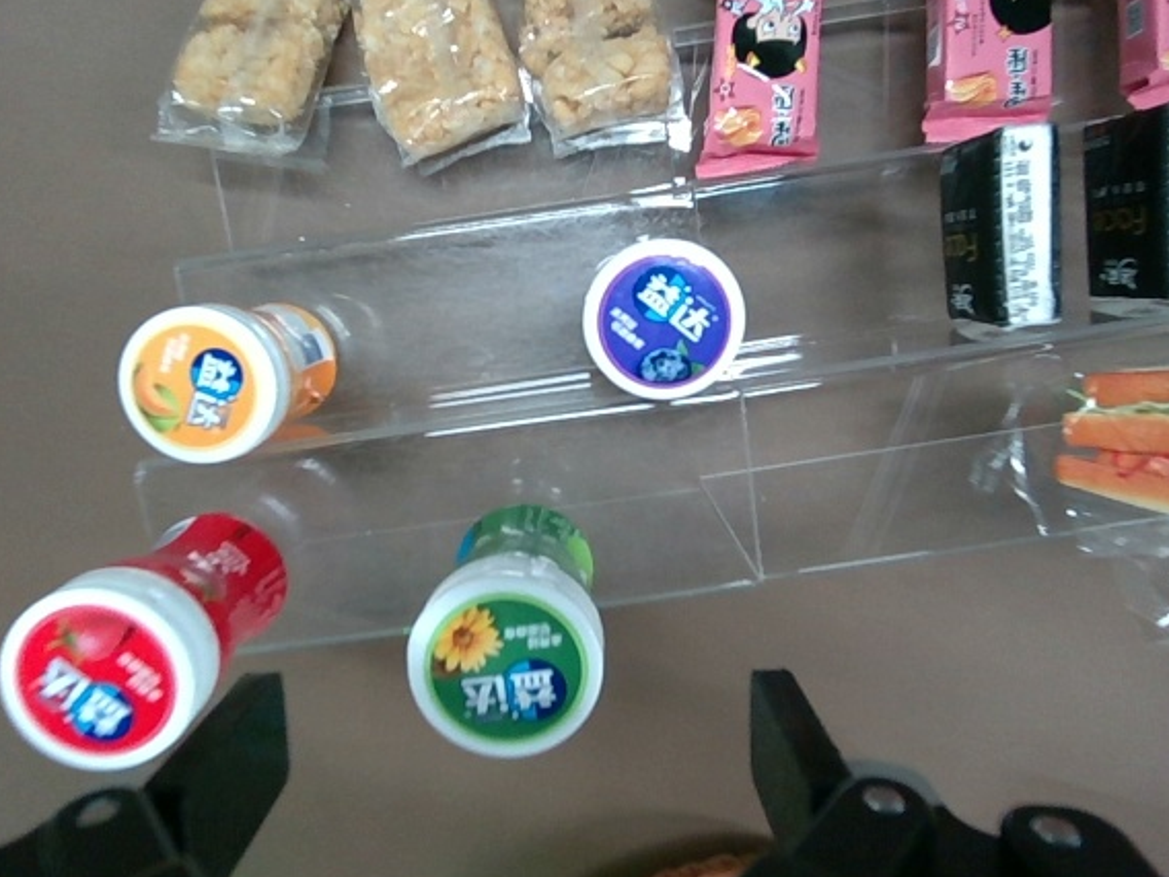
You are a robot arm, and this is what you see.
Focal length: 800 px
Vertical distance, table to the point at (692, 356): 0.171 m.
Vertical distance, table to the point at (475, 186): 0.000 m.
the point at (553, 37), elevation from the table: 0.041 m.
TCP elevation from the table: 0.295 m.
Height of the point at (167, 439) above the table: 0.172 m.
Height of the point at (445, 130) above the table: 0.050 m.
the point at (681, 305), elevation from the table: 0.172 m.
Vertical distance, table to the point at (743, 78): 0.067 m.
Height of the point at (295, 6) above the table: 0.034 m.
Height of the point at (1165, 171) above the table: 0.142 m.
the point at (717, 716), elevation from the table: 0.000 m.
